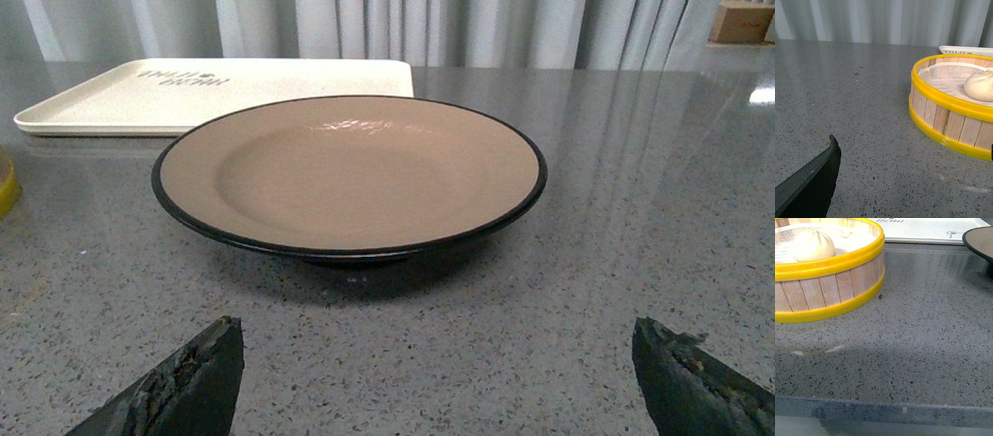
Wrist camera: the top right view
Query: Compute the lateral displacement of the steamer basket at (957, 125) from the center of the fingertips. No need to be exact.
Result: 6 centimetres to the right.
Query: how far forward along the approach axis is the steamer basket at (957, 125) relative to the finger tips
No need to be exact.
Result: Roughly 9 centimetres.
